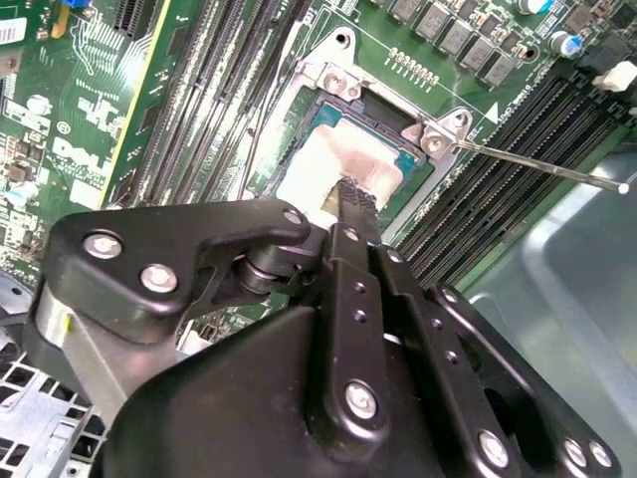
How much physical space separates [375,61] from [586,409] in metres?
0.14

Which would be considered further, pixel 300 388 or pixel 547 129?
pixel 547 129

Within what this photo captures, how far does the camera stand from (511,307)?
0.582 ft

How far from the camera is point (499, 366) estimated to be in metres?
0.10

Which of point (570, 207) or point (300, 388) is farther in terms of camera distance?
point (570, 207)

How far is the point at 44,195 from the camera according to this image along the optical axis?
182 mm

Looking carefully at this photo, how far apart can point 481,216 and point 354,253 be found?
0.316ft

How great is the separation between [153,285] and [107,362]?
0.01 metres

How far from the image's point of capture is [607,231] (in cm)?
15.5

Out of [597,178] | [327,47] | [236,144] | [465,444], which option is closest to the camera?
[465,444]

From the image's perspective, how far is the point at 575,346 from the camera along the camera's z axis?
14.3 cm

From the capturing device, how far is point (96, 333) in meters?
0.07

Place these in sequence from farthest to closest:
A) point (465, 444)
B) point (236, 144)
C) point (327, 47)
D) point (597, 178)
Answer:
point (236, 144), point (327, 47), point (597, 178), point (465, 444)

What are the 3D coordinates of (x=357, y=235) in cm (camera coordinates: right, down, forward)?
(1.3, 0.0, 12.3)

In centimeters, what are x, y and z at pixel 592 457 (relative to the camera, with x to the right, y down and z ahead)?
(5.7, 4.5, 8.0)

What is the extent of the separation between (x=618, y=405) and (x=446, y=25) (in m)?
0.14

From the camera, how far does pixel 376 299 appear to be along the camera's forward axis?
0.09 m

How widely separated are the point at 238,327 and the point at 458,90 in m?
0.16

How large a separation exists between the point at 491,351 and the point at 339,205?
0.229ft

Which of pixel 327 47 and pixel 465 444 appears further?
pixel 327 47

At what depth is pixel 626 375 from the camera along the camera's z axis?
0.410 feet

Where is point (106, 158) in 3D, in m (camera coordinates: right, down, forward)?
(-0.092, -0.034, 0.171)

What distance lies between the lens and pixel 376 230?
140 millimetres
